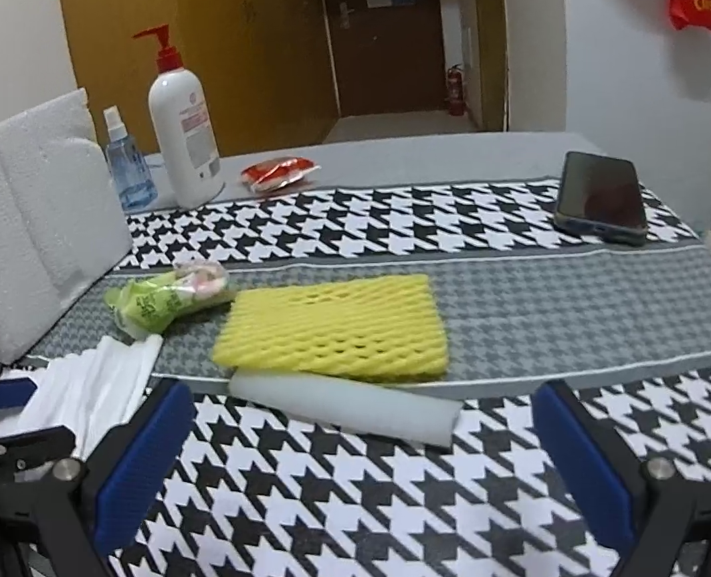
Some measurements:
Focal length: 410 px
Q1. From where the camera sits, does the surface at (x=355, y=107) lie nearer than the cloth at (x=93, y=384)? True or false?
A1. false

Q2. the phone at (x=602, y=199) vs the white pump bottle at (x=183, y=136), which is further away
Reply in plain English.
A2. Of the phone at (x=602, y=199) and the white pump bottle at (x=183, y=136), the one with the larger depth is the white pump bottle.

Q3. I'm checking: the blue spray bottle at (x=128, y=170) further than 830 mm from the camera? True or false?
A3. false

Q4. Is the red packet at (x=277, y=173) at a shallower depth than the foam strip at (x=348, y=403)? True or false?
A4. false

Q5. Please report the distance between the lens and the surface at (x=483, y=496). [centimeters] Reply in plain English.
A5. In camera coordinates, the surface at (x=483, y=496) has a depth of 13.8 cm.

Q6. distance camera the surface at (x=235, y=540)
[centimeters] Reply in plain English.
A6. The distance between the lens and the surface at (x=235, y=540) is 13.4 cm.

